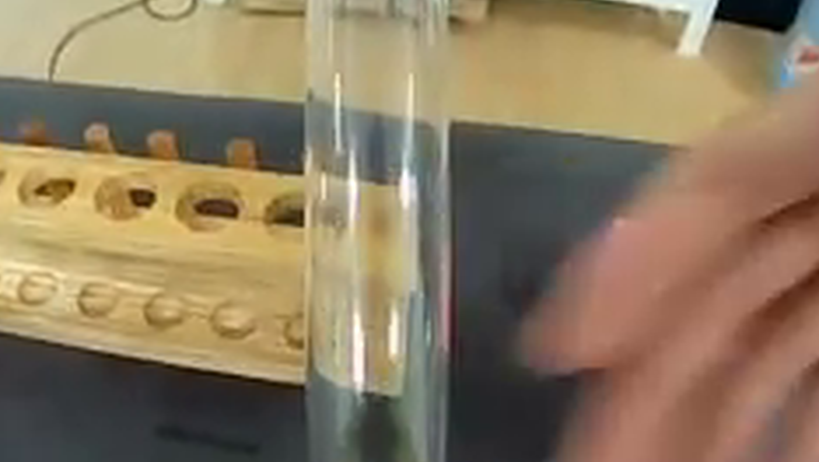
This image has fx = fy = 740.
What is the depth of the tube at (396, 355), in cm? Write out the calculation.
Actual size: about 2.0 cm
Edge pixels: (309, 355), (446, 355)
Size in pixels = 446 - 309 = 137 px
Depth = focal length * actual size / size in pixels = 740 * 2.0 / 137 = 10.8 cm
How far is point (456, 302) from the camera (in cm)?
31.7
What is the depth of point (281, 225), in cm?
23.4
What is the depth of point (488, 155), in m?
0.371
